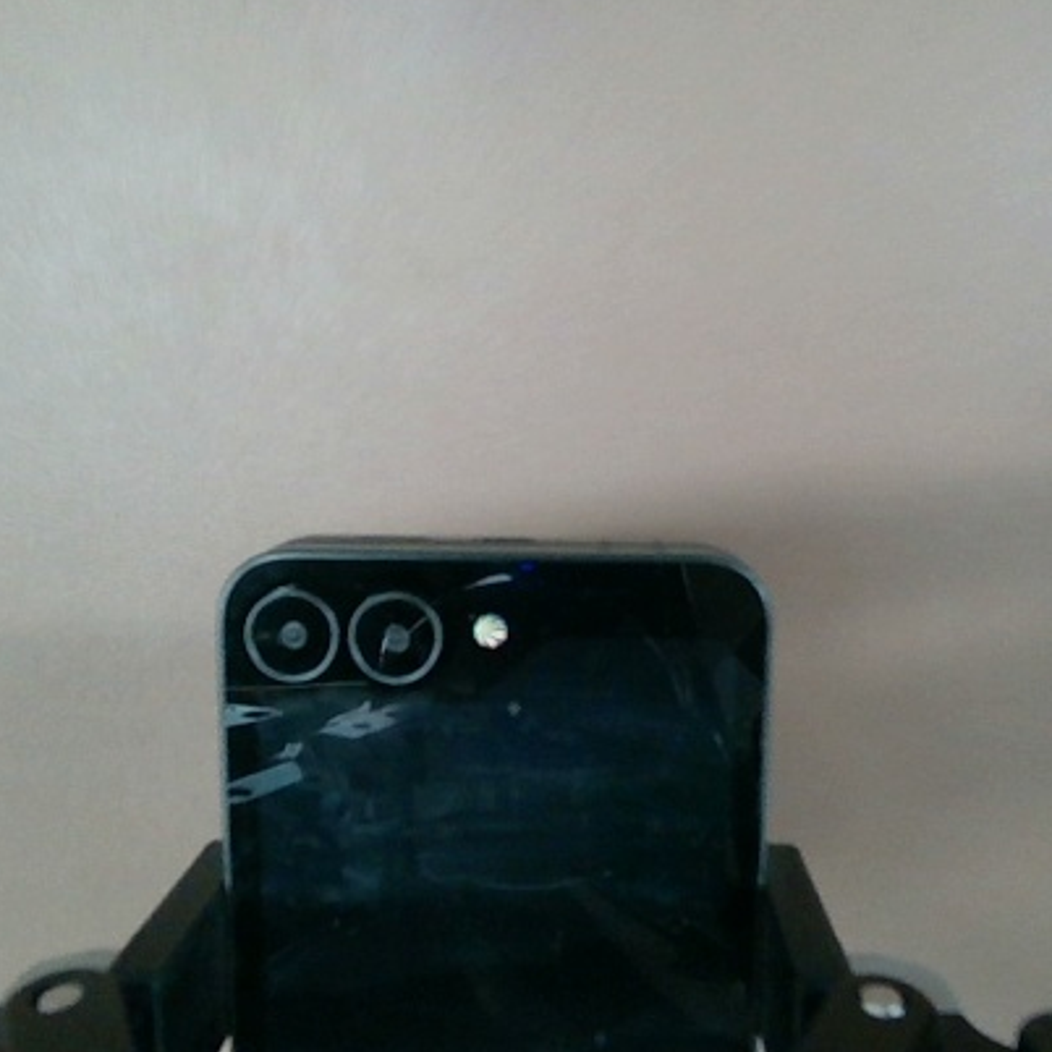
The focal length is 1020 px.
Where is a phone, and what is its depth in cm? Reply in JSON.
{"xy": [493, 741], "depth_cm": 13.7}
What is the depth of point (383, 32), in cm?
23.4
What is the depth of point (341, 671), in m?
0.135
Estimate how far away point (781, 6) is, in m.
0.241
